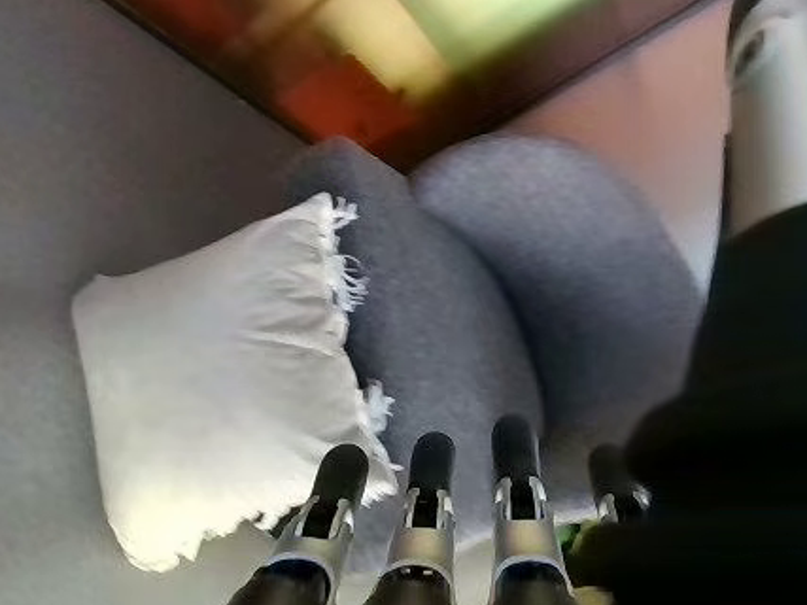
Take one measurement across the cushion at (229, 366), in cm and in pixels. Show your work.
Real span: about 34.7 cm
Edge pixels: (210, 247), (254, 519)
Apparent span = sqrt((254 - 210)^2 + (519 - 247)^2) = 276 px
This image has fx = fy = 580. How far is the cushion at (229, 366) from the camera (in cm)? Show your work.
Distance = focal length * real span / apparent span = 580 * 34.7 / 276 = 72.9 cm
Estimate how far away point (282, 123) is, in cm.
152.0
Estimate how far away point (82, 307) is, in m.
0.81
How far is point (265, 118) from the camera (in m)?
1.45
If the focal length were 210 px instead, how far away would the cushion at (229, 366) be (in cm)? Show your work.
Distance = focal length * real span / apparent span = 210 * 34.7 / 276 = 26.4 cm
